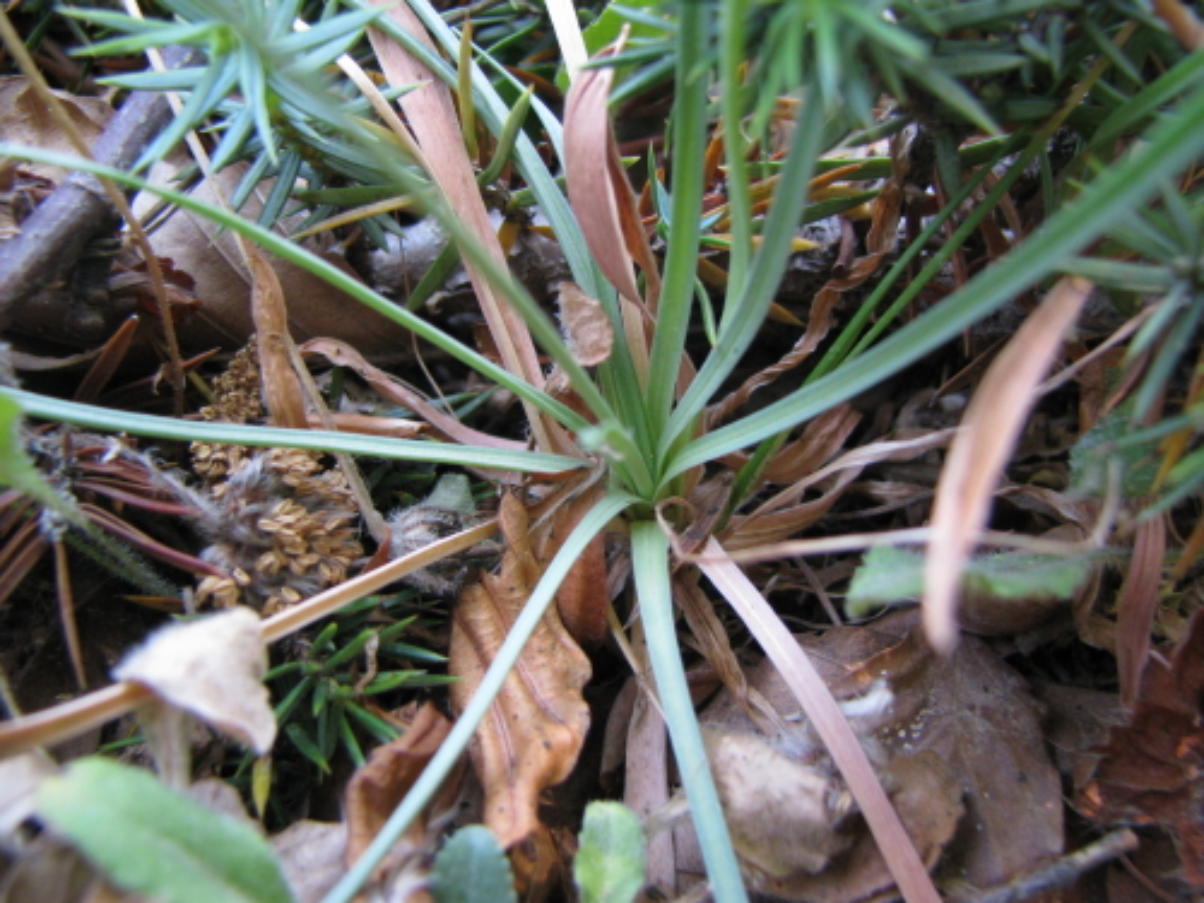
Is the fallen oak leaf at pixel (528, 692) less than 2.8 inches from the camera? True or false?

False

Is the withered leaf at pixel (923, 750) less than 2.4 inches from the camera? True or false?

False

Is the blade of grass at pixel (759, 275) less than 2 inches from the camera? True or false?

False

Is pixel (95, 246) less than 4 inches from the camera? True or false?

False

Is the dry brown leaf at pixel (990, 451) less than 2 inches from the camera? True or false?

False

